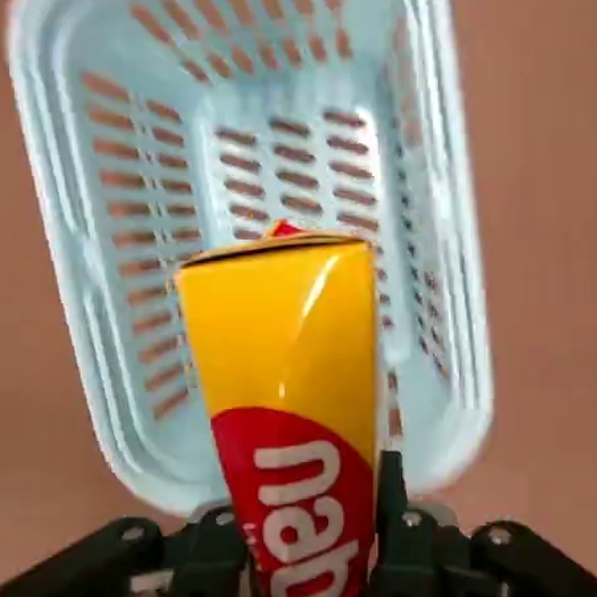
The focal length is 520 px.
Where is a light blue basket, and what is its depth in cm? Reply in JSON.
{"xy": [197, 114], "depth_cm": 44.4}
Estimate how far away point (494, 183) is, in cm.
44.2
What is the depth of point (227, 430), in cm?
9.1
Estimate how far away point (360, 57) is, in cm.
42.8
